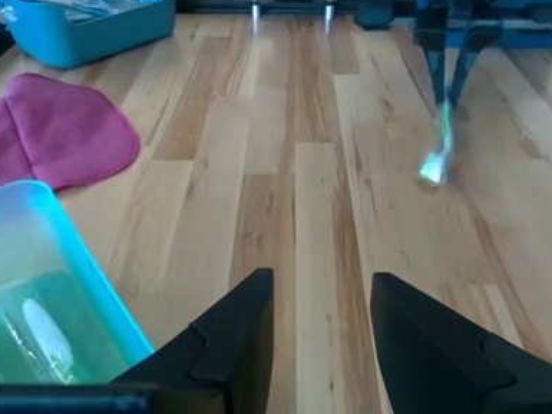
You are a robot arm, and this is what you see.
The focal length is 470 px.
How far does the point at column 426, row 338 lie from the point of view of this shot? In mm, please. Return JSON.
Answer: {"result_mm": 73}
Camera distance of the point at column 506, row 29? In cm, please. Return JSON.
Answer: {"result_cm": 42.8}
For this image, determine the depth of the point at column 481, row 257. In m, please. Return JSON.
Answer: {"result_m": 0.319}
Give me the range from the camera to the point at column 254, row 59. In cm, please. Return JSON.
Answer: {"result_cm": 57.4}
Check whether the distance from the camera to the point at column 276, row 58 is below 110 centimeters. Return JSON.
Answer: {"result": true}
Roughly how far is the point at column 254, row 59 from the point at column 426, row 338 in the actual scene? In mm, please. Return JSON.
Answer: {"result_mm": 542}
